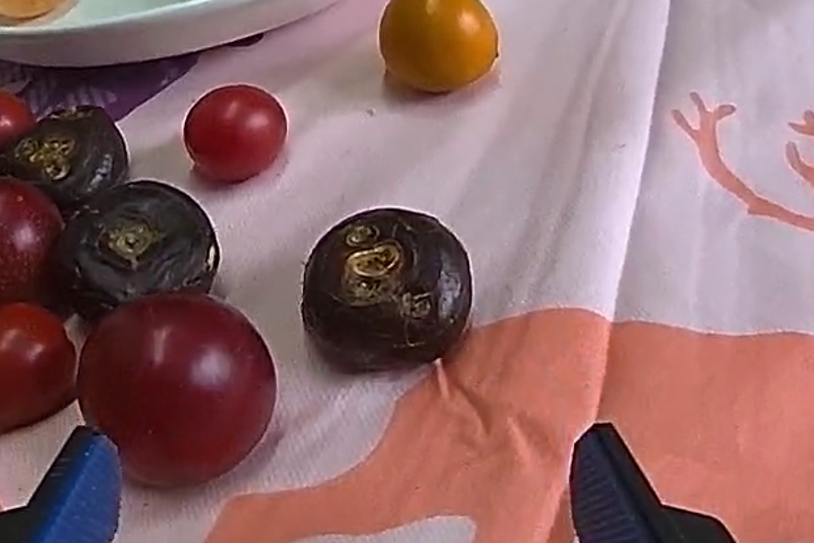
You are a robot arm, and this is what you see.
Query: Which side of the image would the lone dark purple fruit at (386, 287) move toward on its way to the dark red fruit at (176, 369), the left or the right?
Result: left
Query: If the dark red fruit at (176, 369) were slid to the lone dark purple fruit at (386, 287), which way would it move in the image, down or up?
Result: up
Query: Is a finger opening of 0.02 metres too small for the lone dark purple fruit at (386, 287)? Return a boolean.
Result: true
